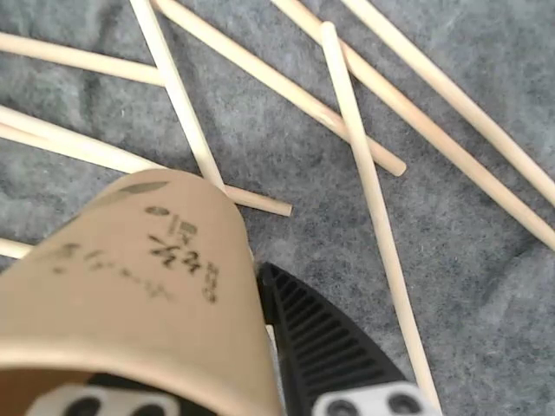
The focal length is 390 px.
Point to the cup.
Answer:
(146,277)

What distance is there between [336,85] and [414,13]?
0.036 meters

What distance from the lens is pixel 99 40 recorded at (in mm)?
143

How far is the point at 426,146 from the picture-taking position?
14.1 centimetres

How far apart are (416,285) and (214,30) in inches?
4.65

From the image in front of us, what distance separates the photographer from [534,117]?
0.455 feet

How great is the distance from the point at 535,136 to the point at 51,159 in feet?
0.578

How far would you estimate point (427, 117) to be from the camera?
0.139 m

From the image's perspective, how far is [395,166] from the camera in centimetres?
14.1

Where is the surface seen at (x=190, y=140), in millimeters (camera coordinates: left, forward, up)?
(35, 143, 25)

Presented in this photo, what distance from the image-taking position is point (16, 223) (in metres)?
0.149

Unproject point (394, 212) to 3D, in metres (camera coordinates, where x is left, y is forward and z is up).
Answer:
(-0.040, 0.144, -0.002)

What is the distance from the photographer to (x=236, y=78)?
14.0cm

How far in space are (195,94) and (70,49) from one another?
0.048 metres

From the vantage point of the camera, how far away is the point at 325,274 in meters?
0.147
